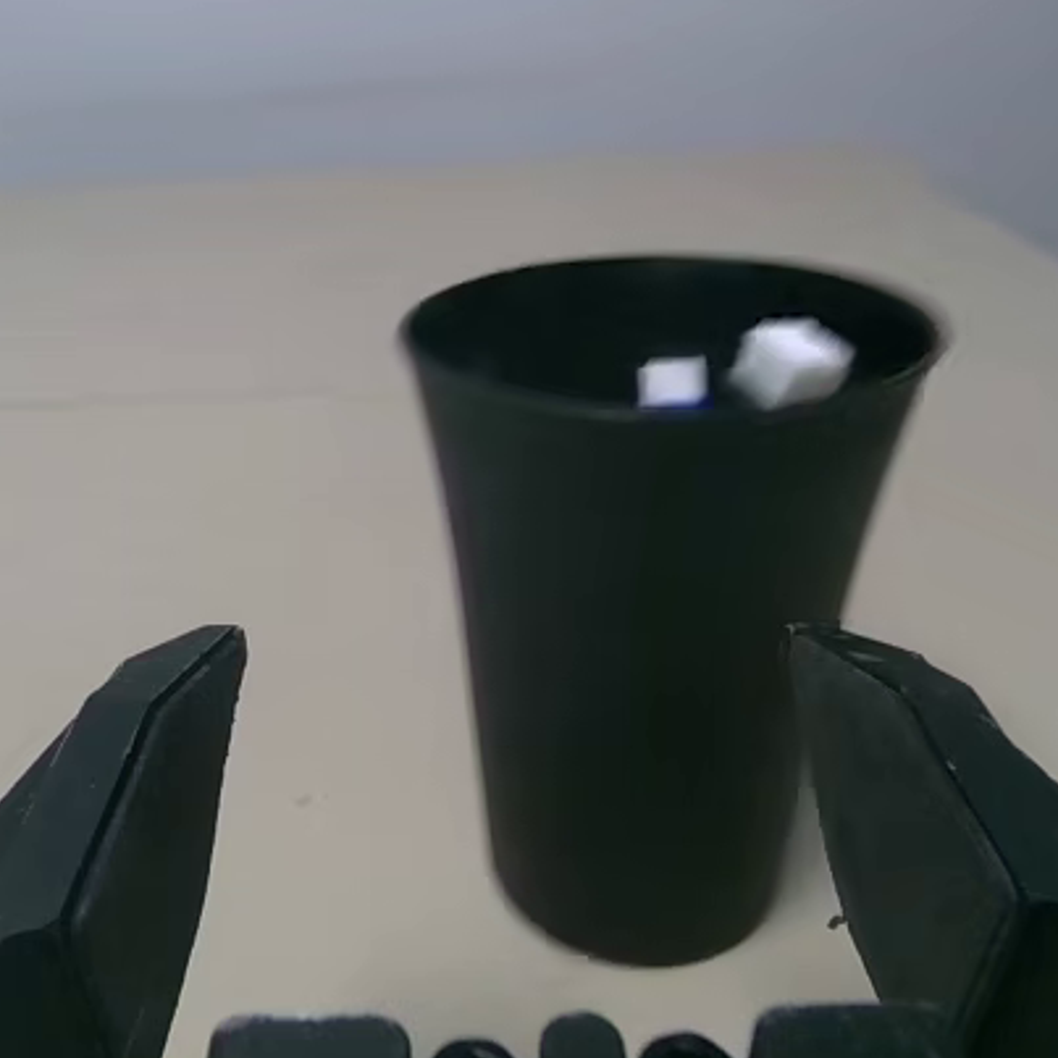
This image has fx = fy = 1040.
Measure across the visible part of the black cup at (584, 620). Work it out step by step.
Actual size: about 12.9 cm
Endpoints: (504, 883), (695, 258)
Size in the image = sqrt((695 - 504)^2 + (883 - 258)^2) = 654 px
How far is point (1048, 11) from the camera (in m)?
1.091
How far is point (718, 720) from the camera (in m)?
0.165
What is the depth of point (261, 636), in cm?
30.6
